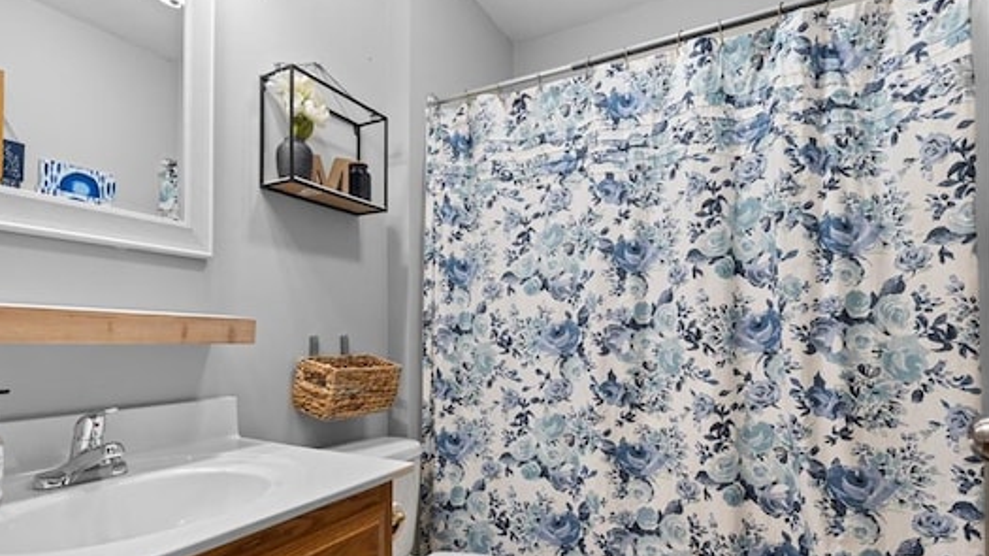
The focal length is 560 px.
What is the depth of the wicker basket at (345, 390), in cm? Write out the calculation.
Edges: (290, 389), (400, 384)
Actual span: about 31.0 cm
Apparent span = sqrt((400 - 290)^2 + (389 - 384)^2) = 110 px
Distance from the camera = focal length * actual span / apparent span = 560 * 31.0 / 110 = 157.8 cm
